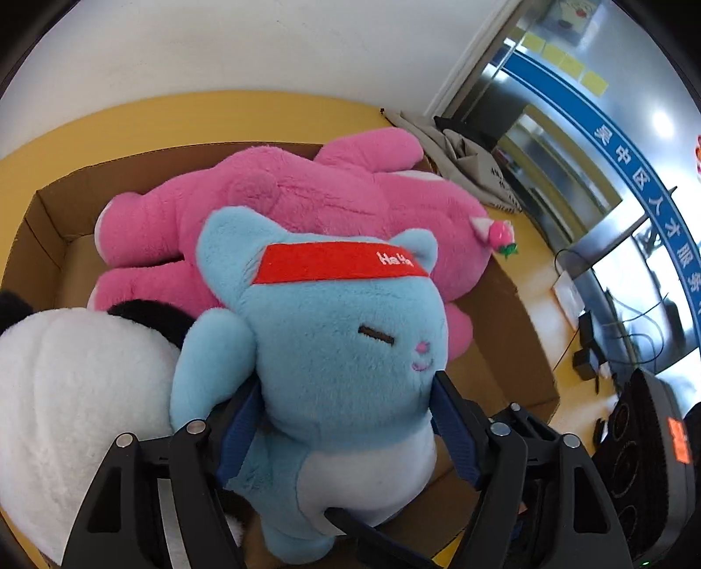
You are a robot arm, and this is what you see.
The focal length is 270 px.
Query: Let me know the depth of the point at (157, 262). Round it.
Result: Approximately 16 centimeters.
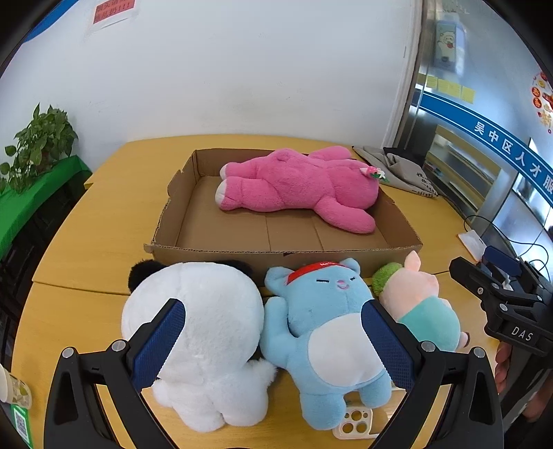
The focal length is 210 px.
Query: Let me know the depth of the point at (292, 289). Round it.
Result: Approximately 25 centimeters.
